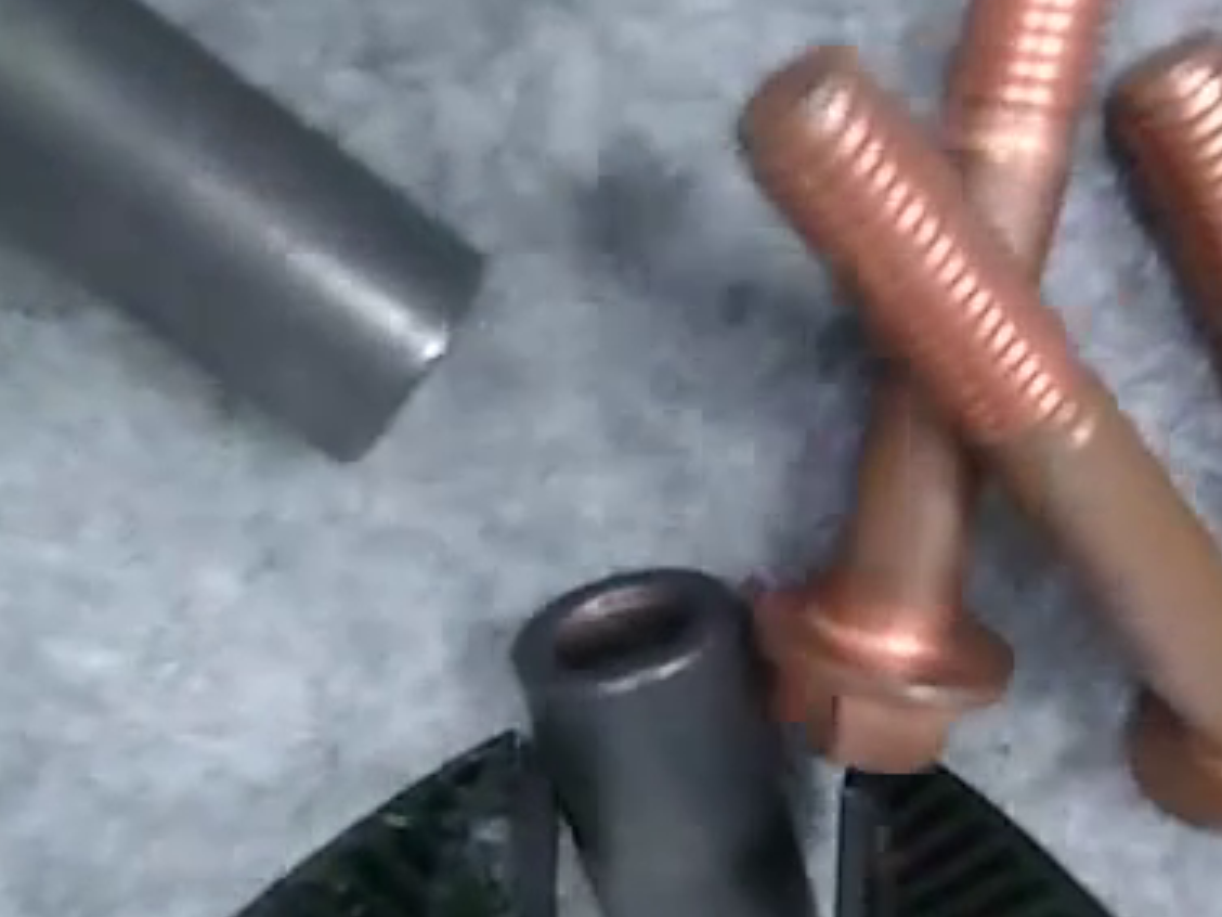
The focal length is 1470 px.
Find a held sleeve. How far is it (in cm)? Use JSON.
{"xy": [671, 798], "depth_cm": 12.3}
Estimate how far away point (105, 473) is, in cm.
11.5
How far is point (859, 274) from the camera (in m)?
0.102
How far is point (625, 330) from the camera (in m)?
0.116
